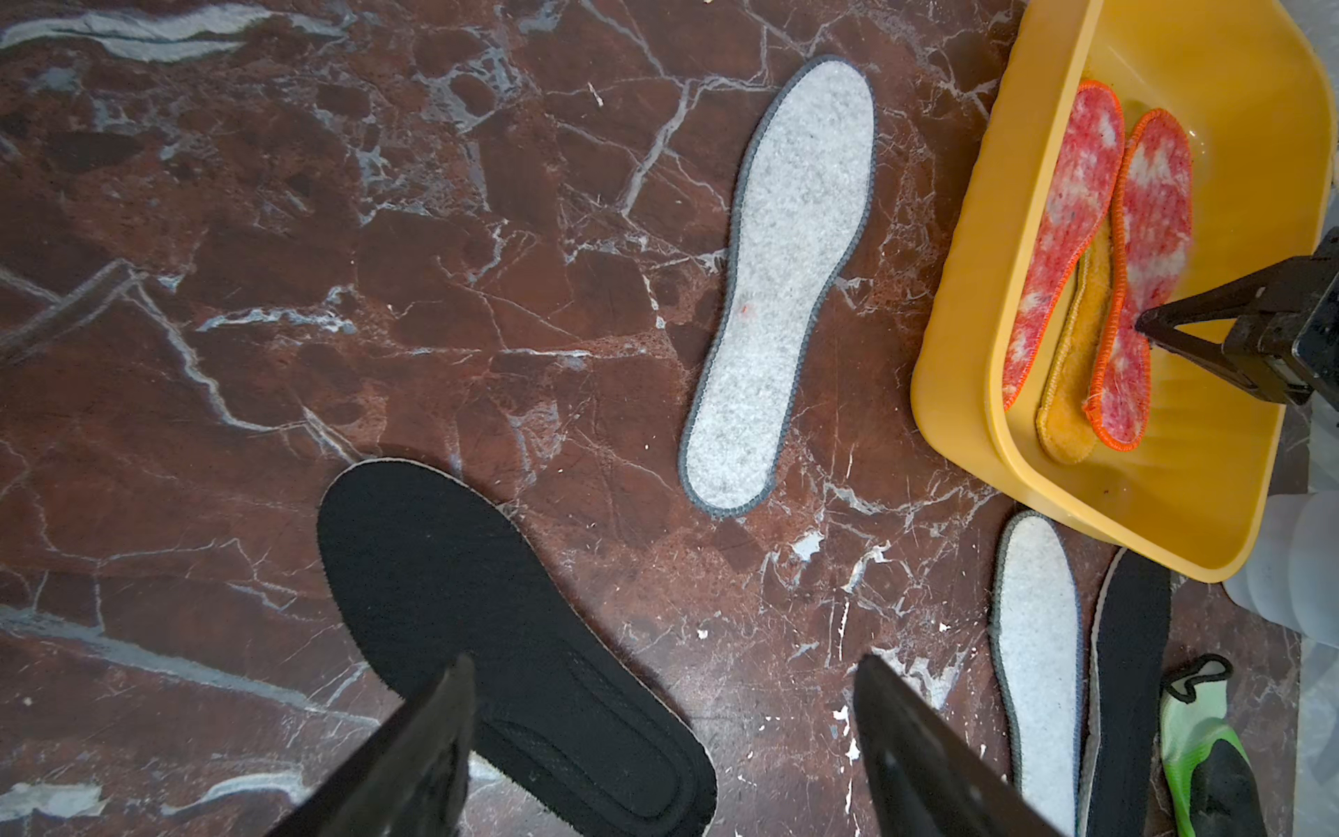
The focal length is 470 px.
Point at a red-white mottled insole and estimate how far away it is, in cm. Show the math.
Position in the image: (1151, 213)
Edges: (1120, 449), (1167, 112)
Size in the image = √((1167 - 1120)² + (449 - 112)²) = 340 px
Actual size ≈ 23.9 cm
Depth = focal length × actual size / size in the image = 470 × 23.9 / 340 = 33.0 cm
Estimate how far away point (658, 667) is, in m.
0.250
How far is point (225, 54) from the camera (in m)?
0.192
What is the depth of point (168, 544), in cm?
18.6
